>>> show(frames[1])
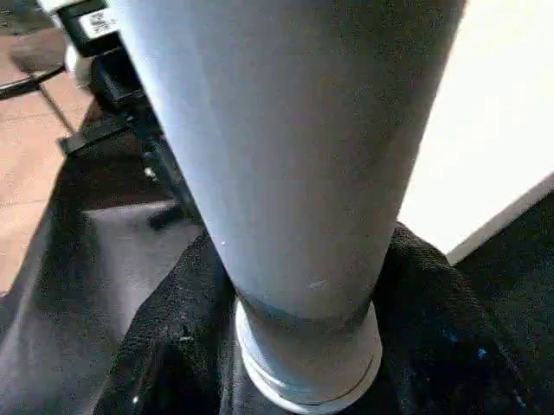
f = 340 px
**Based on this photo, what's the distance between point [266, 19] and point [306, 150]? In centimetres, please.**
Just about 1.6 cm.

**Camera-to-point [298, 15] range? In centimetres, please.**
Approximately 3.4 cm.

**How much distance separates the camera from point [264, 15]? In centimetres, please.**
Approximately 3.4 cm.

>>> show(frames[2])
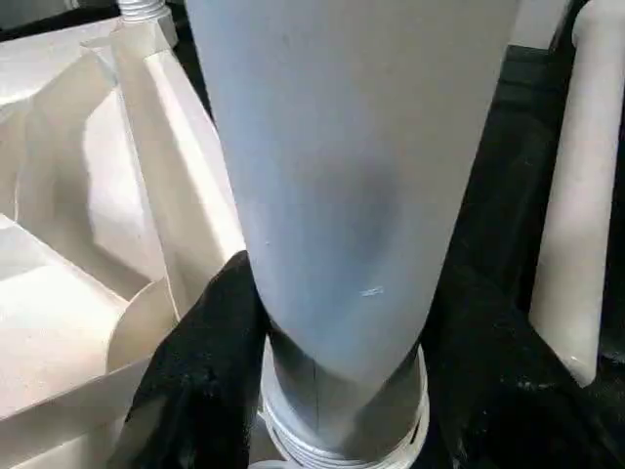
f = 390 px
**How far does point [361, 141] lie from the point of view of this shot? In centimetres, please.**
Point [361, 141] sits about 4.6 cm away.

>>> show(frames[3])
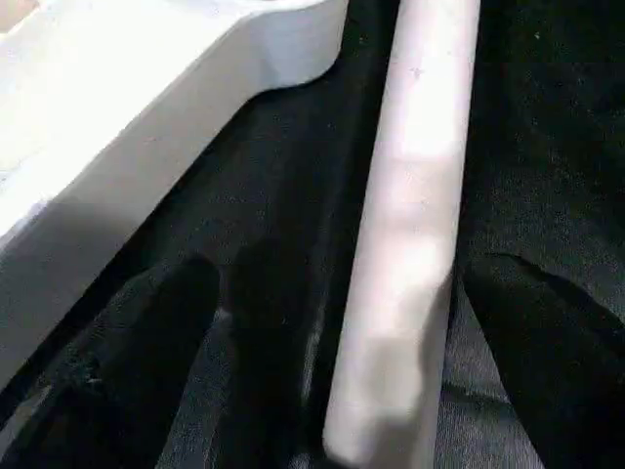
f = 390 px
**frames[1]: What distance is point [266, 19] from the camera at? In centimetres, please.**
It's roughly 3.4 cm from the lens.

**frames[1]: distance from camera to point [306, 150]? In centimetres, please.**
It's 4.5 cm away.

